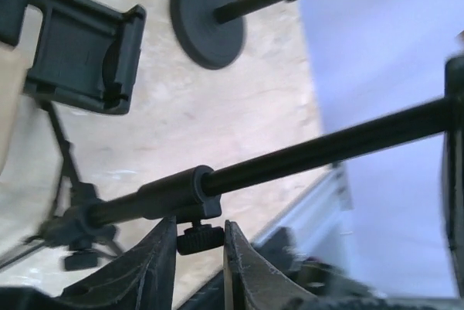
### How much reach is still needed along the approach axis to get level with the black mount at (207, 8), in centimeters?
29.6

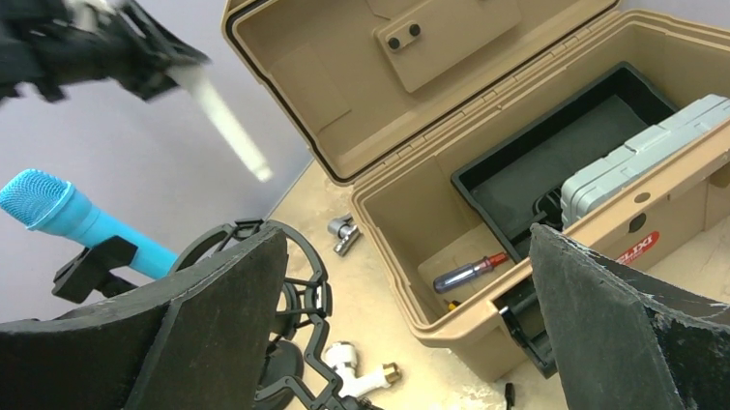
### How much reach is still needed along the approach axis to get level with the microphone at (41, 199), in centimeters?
15.3

